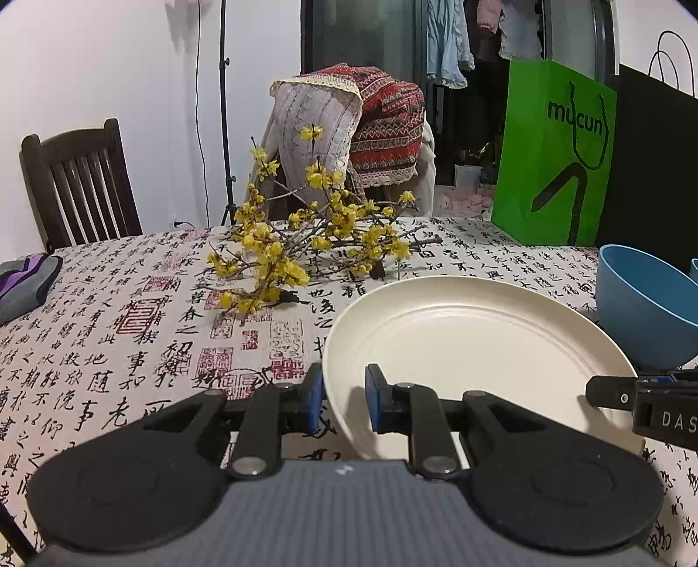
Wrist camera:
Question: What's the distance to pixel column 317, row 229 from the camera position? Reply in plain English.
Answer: From the viewpoint of this photo, pixel column 317, row 229 is 33 centimetres away.

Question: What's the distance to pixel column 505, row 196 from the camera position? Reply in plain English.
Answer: From the viewpoint of this photo, pixel column 505, row 196 is 46 centimetres away.

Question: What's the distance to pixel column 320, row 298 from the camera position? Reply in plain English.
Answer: From the viewpoint of this photo, pixel column 320, row 298 is 30 centimetres away.

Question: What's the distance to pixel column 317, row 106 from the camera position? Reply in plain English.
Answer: From the viewpoint of this photo, pixel column 317, row 106 is 78 centimetres away.

